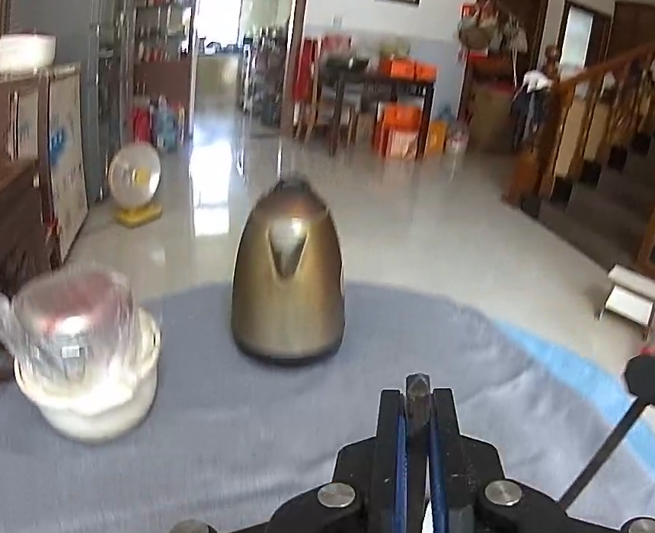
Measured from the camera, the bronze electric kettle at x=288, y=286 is 0.54 m away.
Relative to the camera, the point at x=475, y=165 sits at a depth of 4.17 m.
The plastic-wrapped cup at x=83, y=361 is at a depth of 0.39 m.
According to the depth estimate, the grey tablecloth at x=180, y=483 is 0.42 m from the camera.
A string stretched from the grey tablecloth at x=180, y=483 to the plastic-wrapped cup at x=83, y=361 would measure 0.15 m.
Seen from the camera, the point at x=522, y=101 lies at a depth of 2.80 m.
